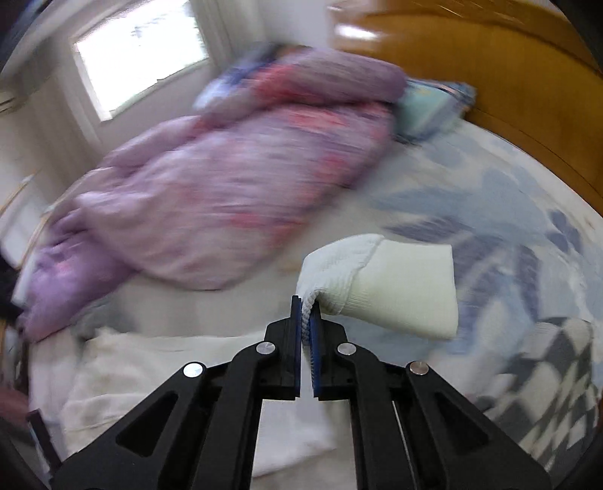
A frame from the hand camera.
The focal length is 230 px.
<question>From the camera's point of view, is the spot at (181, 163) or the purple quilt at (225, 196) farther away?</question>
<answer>The spot at (181, 163) lies farther out.</answer>
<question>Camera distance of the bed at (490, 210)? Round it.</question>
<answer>39 cm.</answer>
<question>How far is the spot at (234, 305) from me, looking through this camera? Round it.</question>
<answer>I'd estimate 39 cm.</answer>
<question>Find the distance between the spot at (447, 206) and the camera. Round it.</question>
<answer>Its depth is about 42 cm.</answer>
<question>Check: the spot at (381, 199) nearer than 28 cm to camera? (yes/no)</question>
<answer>no</answer>
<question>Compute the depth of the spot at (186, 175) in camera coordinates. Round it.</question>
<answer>It's 47 cm away.</answer>
